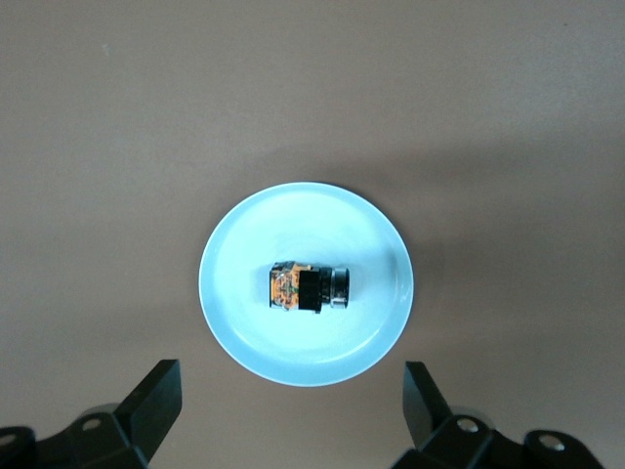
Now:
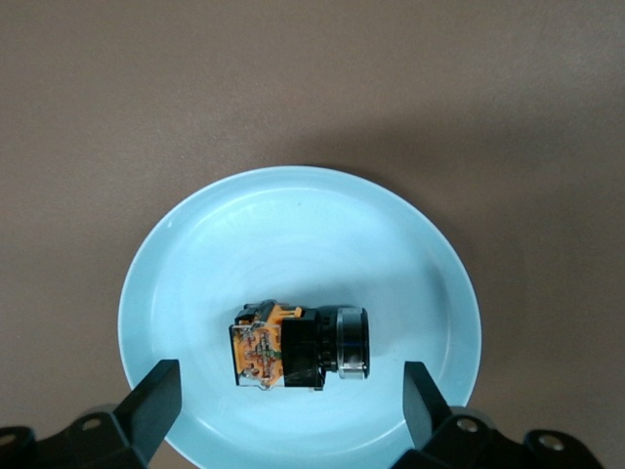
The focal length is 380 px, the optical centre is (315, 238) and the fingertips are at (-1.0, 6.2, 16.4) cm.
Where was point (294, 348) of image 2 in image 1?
[306, 287]
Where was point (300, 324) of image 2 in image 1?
[310, 273]
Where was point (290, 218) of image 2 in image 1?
[307, 212]
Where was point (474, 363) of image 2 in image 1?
[408, 306]
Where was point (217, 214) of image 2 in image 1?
[264, 207]
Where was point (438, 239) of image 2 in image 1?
[393, 232]
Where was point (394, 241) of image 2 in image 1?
[367, 231]
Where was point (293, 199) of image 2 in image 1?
[311, 201]
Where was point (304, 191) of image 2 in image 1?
[317, 197]
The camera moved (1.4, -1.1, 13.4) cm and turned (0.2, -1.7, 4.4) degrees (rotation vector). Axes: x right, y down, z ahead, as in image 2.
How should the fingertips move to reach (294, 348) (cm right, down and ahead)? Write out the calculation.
Same point in image 1: (306, 287)
Lens distortion: small
Corrected for the turn = (306, 287) rotated by (-0.2, 1.7, -4.4) degrees = (321, 288)
Shift in y = 288 - 348 = -60 px
Pixels from centre = 288 - 238 = 50 px
Depth = (focal length * move down - pixels from centre * move ahead) / shift = (380 * (-1.1) - 50 * 13.4) / (-60) = (-418 - 670) / (-60) = -1088 / (-60) = 18.1 cm
Right of the camera = (x - centre x) * depth / focal length = (294 - 315) * 18.1 / 380 = -1.0 cm
Down from the camera = (y - centre y) * depth / focal length = (348 - 238) * 18.1 / 380 = 5.2 cm
From the fingertips = (right, down, depth) - fingertips = (-1.0, 5.2, 18.1) - (-1.0, 6.2, 16.4) = (0.0, -1.0, 1.7) cm
If I closed now, would that point be between the fingertips? no
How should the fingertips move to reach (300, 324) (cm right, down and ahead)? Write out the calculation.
Same point in image 1: (310, 273)
Lens distortion: small
Corrected for the turn = (310, 273) rotated by (-0.2, 1.7, -4.4) degrees = (324, 274)
Shift in y = 274 - 324 = -50 px
Pixels from centre = 274 - 238 = 36 px
Depth = (focal length * move down - pixels from centre * move ahead) / shift = (380 * (-1.1) - 36 * 13.4) / (-50) = (-418 - 482.4) / (-50) = -900.4 / (-50) = 18.0 cm
Right of the camera = (x - centre x) * depth / focal length = (300 - 315) * 18.0 / 380 = -0.7 cm
Down from the camera = (y - centre y) * depth / focal length = (324 - 238) * 18.0 / 380 = 4.1 cm
From the fingertips = (right, down, depth) - fingertips = (-0.7, 4.1, 18.0) - (-1.0, 6.2, 16.4) = (0.3, -2.1, 1.6) cm
If I closed now, would that point be between the fingertips? no
